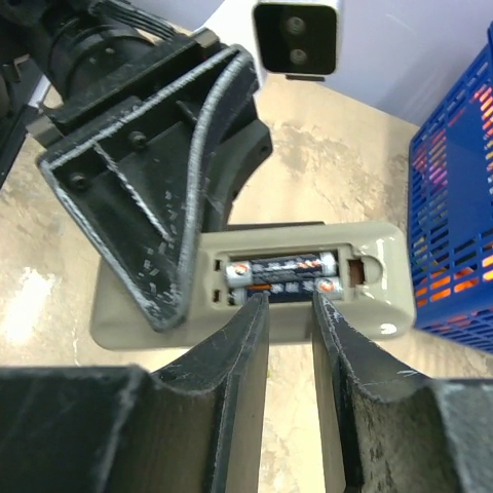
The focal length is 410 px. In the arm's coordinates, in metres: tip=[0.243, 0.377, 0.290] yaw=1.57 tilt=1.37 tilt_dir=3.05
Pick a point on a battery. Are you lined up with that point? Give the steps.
Battery: at (307, 266)
Where the gripper would land if lowered straight down: (285, 304)
Gap right in the image ≈ 0.007 m
Gap up in the image ≈ 0.015 m
Image right, in the arm's axes = (cos(yaw), sin(yaw)) = (cos(1.57), sin(1.57)) = (0.001, 1.000)
Image up, in the arm's axes = (-sin(yaw), cos(yaw)) = (-1.000, 0.001)
Move = gap right × image right + gap up × image up = 0.007 × (0.001, 1.000) + 0.015 × (-1.000, 0.001) = (-0.015, 0.007) m
New position = tip + move = (0.243, 0.377) + (-0.015, 0.007) = (0.228, 0.384) m
Length of the move = √((-0.015)² + 0.007²) = 0.017 m
Lined up (within 0.02 m)? 0.017 < 0.02, so yes
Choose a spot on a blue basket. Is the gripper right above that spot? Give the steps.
Blue basket: at (466, 200)
Where the gripper would land if lowered straight down: (285, 304)
Gap right in the image ≈ 0.282 m
Gap up in the image ≈ 0.214 m
Image right, in the arm's axes = (cos(yaw), sin(yaw)) = (cos(1.57), sin(1.57)) = (0.001, 1.000)
Image up, in the arm's axes = (-sin(yaw), cos(yaw)) = (-1.000, 0.001)
Move = gap right × image right + gap up × image up = 0.282 × (0.001, 1.000) + 0.214 × (-1.000, 0.001) = (-0.214, 0.282) m
New position = tip + move = (0.243, 0.377) + (-0.214, 0.282) = (0.029, 0.659) m
Length of the move = √((-0.214)² + 0.282²) = 0.354 m
Lined up (within 0.02 m)? 0.354 ≥ 0.02, so no
